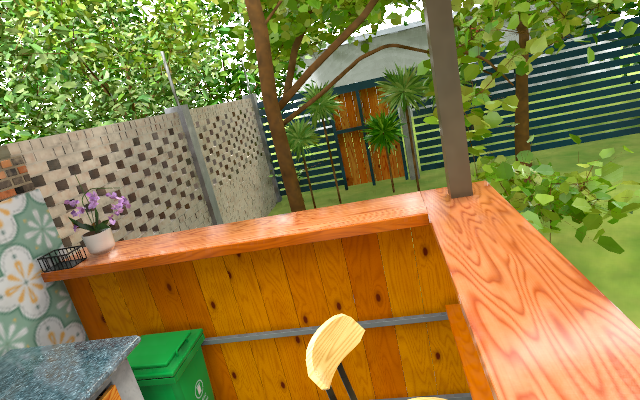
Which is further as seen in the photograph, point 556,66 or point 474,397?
point 556,66

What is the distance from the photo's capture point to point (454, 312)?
1.73 meters

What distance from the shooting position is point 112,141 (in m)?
2.77

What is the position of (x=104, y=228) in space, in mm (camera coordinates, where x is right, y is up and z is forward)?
(-1084, -143, 1986)

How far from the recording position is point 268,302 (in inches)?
76.72

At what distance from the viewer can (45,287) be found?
197.3cm

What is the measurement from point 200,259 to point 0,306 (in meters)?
0.87

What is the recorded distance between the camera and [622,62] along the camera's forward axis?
5.17 metres

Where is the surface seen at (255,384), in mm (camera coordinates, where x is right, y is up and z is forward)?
(-346, -989, 2116)

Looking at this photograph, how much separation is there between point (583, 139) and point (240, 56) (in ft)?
19.18

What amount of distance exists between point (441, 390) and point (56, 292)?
201.8cm

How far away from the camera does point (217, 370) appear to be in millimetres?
2121

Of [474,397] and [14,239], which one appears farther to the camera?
[14,239]

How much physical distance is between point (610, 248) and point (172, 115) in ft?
11.18

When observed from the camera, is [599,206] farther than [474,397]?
Yes

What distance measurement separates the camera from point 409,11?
3.13 metres

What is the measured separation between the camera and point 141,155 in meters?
3.11

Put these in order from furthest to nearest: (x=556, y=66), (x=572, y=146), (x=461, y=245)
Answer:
(x=572, y=146) > (x=556, y=66) > (x=461, y=245)

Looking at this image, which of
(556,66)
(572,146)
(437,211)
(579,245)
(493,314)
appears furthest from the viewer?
(572,146)

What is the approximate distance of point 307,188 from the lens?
6275 millimetres

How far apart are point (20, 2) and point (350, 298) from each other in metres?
3.63

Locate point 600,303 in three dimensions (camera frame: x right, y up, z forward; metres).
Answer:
(0.612, -0.226, 0.861)

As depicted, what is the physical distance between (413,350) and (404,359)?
69 millimetres
